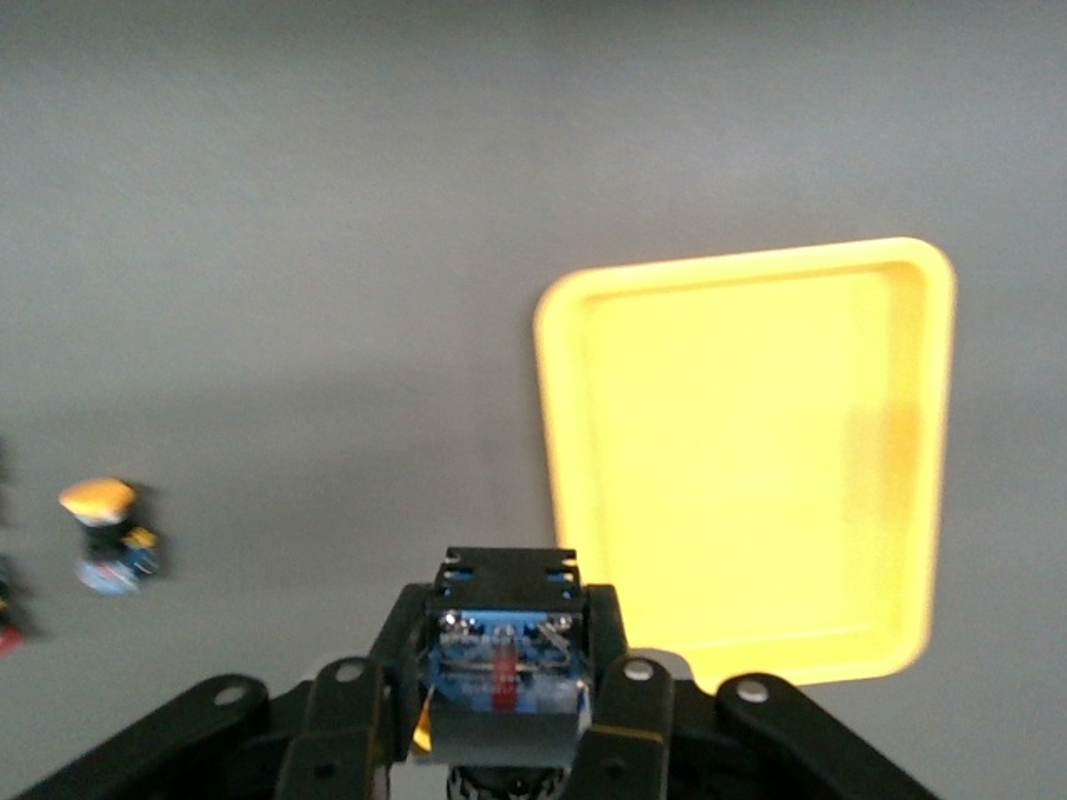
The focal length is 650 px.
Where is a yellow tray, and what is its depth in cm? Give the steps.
Location: (742, 404)
Edge pixels: (554, 489), (941, 452)
Size in pixels = sqrt((941 - 554)^2 + (489 - 452)^2) = 389 px
Actual size: about 27.0 cm
Distance = focal length * actual size / size in pixels = 650 * 27.0 / 389 = 45.1 cm
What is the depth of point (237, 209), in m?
0.422
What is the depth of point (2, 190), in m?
0.419
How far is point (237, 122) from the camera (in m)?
0.407
